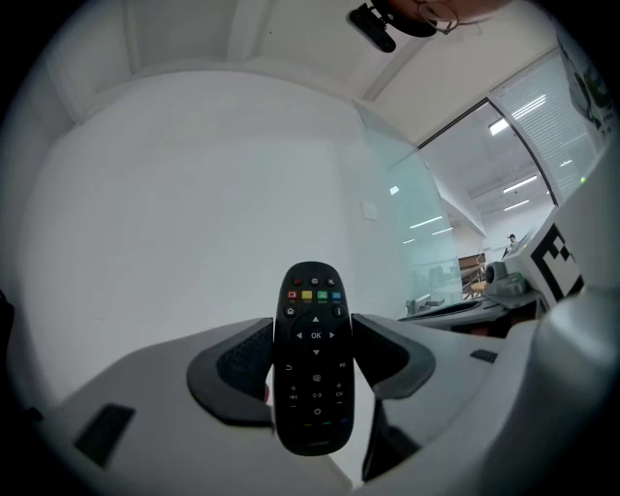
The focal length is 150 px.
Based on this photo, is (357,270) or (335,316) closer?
(335,316)

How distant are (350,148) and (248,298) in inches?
33.50

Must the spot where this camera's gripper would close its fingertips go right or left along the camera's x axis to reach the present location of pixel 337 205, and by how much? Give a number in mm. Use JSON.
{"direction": "right", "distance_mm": 98}

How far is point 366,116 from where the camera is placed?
832mm

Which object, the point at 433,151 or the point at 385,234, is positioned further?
the point at 433,151

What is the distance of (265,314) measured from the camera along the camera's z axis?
384 mm

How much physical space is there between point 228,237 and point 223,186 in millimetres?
178

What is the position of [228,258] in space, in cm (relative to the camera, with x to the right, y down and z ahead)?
(-23.3, 3.0, 37.9)

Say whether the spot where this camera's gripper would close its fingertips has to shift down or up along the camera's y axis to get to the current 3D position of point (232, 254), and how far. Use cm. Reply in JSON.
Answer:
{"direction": "up", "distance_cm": 3.5}

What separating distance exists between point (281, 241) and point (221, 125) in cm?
57.3

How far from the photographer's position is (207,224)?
375 mm

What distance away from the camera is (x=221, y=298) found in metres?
0.349

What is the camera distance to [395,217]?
65.9cm

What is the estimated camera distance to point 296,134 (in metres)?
0.582

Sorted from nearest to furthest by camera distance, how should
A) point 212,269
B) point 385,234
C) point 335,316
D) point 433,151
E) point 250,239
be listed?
point 335,316 → point 212,269 → point 250,239 → point 385,234 → point 433,151

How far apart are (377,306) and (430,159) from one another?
5.057 feet

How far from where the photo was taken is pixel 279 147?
528mm

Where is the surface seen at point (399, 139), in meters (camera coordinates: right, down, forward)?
(0.731, -0.900, 0.934)

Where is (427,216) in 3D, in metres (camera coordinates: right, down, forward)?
(0.745, -0.200, 0.780)

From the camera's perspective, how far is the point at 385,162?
2.384 feet

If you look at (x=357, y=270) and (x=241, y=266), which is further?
(x=357, y=270)

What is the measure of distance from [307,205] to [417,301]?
56.2cm

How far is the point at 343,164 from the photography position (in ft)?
2.108

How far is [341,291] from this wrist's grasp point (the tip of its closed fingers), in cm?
2.5

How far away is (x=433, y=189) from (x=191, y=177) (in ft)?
5.035

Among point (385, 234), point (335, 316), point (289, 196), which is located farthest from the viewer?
point (385, 234)

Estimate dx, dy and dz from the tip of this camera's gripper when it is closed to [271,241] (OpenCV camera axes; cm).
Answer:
(-12.8, -7.2, 32.8)
